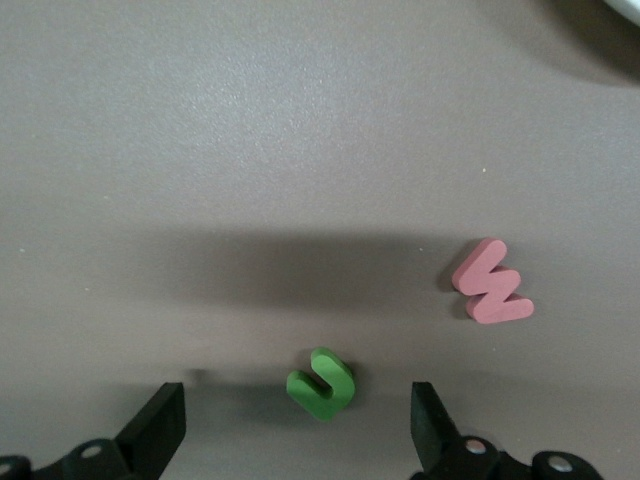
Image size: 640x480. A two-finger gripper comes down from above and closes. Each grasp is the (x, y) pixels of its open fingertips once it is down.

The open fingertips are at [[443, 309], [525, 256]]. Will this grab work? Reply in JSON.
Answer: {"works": true}

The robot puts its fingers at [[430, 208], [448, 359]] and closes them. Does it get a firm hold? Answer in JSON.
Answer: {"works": false, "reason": "slips"}

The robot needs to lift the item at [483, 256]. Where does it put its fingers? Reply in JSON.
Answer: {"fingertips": [[436, 313], [535, 258]]}

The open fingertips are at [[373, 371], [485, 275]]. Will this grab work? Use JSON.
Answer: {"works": false, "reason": "misses"}

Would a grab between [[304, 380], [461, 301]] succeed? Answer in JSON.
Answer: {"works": false, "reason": "finger_hits_object"}

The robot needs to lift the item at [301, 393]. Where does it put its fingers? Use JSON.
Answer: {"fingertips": [[283, 417], [363, 344]]}

